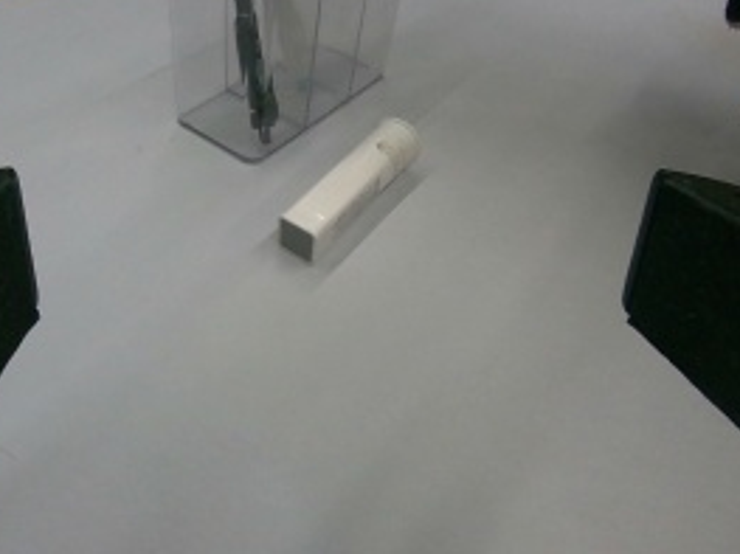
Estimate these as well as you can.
[request] How wide is the white tube seen at (386, 153), for grasping purposes (millimetres)? Just the number.
[reply] 22
[request] How far does the white tube seen at (386, 153) lie from the point of view of this shot (millimetres)? Just the number.
[reply] 288
